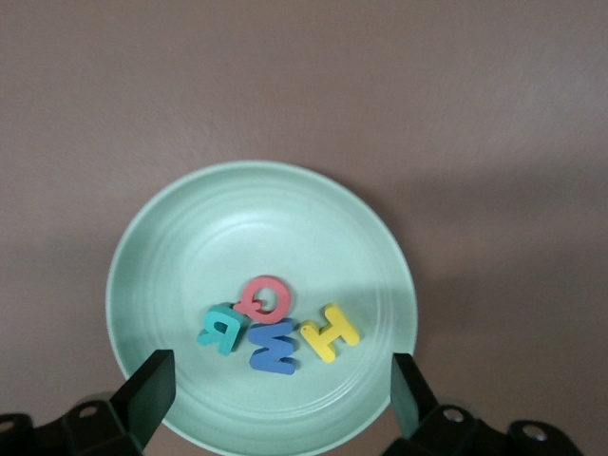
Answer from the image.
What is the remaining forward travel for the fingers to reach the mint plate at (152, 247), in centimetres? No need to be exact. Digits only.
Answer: 9
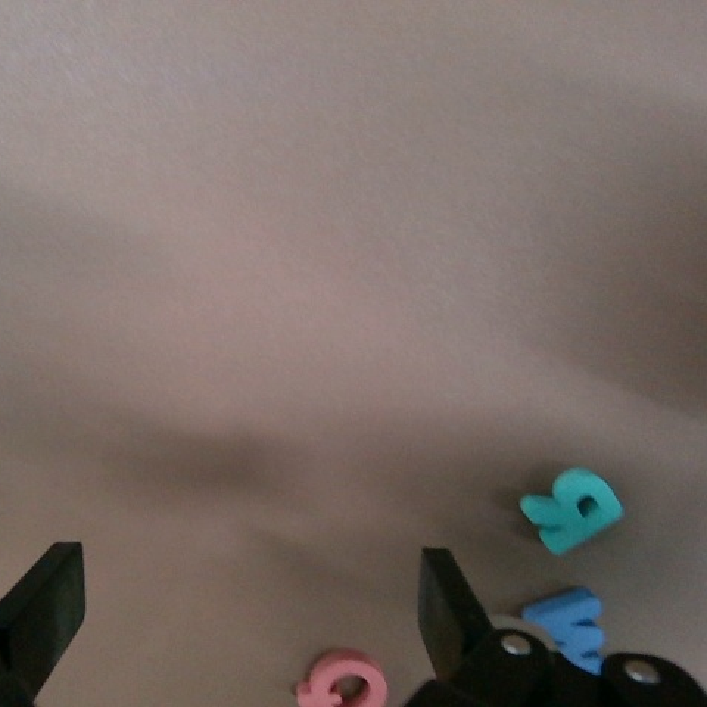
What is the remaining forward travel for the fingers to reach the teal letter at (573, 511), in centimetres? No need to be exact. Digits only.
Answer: 7
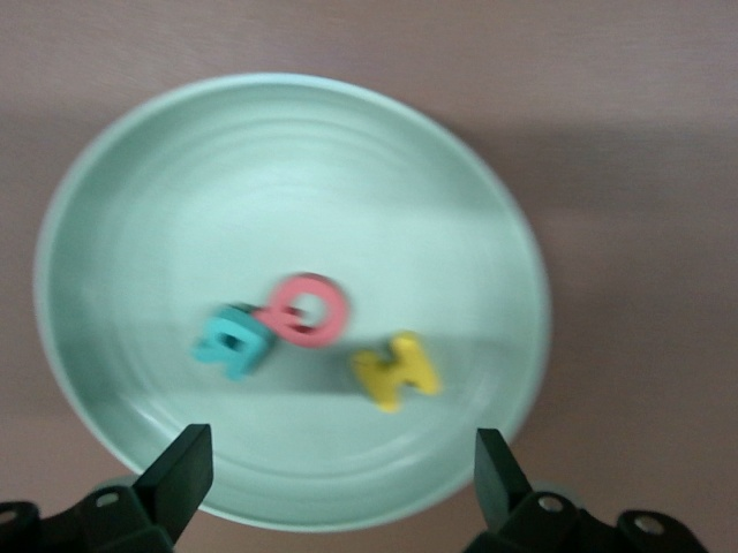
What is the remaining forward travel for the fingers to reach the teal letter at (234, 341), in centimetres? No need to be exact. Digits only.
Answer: 3
